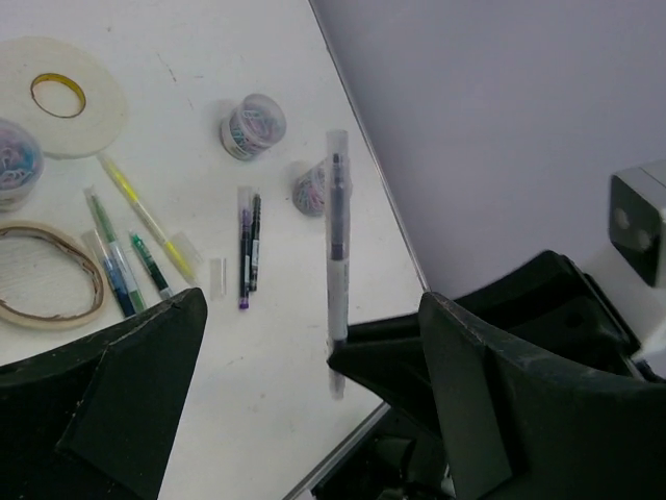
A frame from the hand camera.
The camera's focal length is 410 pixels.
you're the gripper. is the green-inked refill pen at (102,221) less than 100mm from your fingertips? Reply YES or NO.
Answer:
NO
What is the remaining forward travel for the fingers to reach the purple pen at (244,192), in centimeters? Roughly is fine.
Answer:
Approximately 27cm.
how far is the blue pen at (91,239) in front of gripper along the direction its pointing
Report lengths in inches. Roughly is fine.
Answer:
Around 6in forward.
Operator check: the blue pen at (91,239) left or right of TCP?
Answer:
From what I can see, left.
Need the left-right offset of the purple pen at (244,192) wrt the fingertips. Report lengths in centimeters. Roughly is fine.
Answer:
About 9cm to the left, I think.
